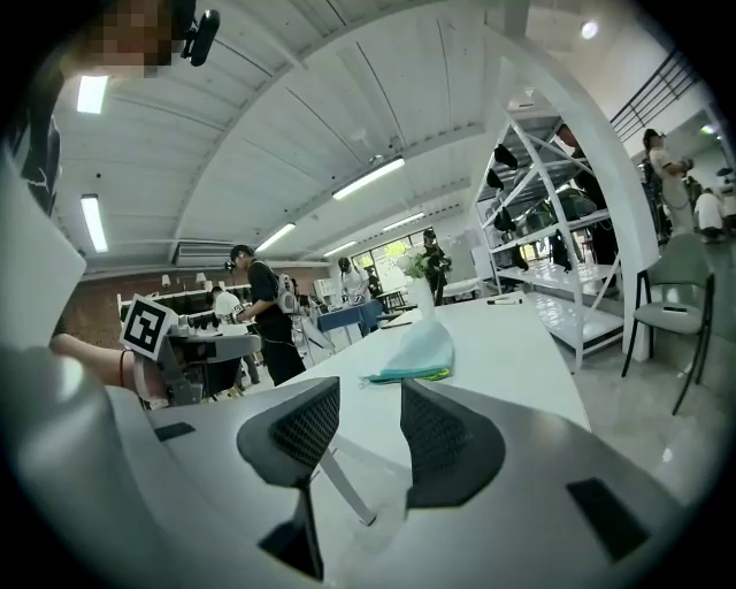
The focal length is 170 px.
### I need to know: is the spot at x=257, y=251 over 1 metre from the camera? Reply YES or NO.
YES

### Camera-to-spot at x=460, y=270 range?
5.12 metres

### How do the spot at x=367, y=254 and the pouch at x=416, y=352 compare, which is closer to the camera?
The pouch at x=416, y=352

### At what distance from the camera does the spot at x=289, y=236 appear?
4.08 metres

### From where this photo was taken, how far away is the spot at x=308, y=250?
5.00 metres

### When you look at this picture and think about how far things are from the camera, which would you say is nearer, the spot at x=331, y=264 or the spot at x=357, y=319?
The spot at x=357, y=319

